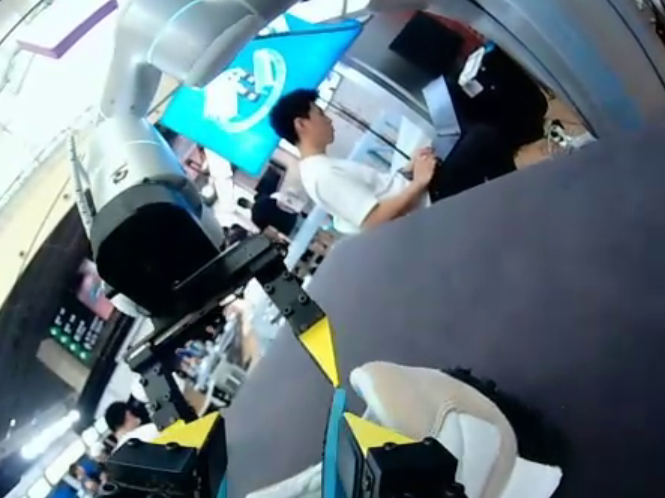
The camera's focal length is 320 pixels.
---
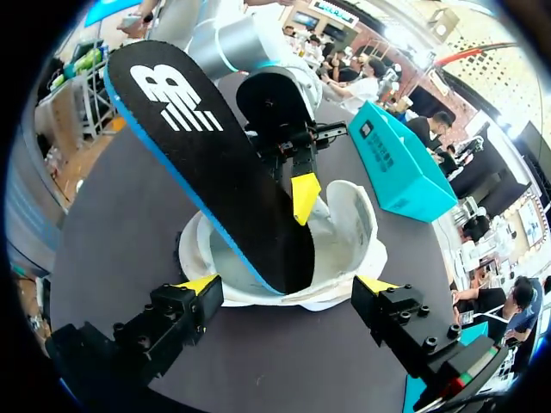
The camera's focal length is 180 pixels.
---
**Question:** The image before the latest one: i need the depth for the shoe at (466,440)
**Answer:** 0.107 metres

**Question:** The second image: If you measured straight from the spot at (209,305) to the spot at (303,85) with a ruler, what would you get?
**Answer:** 0.275 metres

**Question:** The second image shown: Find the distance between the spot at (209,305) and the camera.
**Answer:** 0.084 metres

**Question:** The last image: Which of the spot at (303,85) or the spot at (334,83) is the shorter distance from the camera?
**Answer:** The spot at (303,85)

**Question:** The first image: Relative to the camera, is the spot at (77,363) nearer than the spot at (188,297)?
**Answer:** No

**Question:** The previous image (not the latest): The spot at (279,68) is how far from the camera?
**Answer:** 1.427 metres

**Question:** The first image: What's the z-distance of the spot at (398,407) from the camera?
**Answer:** 0.110 metres

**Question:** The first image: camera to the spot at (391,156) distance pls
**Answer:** 2.610 metres

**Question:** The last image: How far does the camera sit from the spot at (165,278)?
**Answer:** 0.173 metres

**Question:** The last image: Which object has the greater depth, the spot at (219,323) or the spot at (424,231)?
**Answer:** The spot at (424,231)

